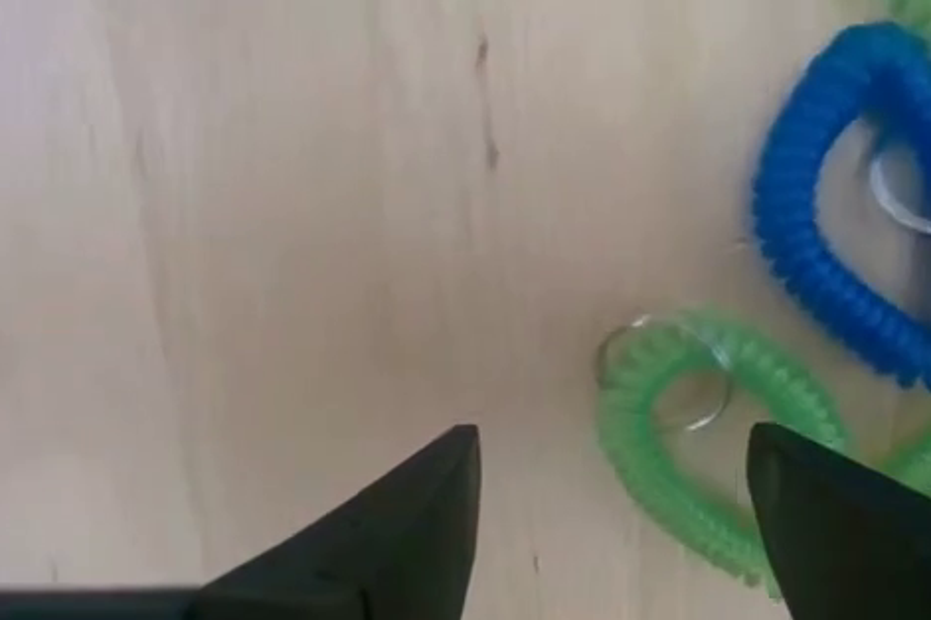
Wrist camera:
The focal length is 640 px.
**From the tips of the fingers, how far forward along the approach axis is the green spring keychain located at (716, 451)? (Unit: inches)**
About 0.6 in

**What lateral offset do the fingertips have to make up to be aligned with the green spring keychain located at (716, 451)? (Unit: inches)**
Right 0.9 in

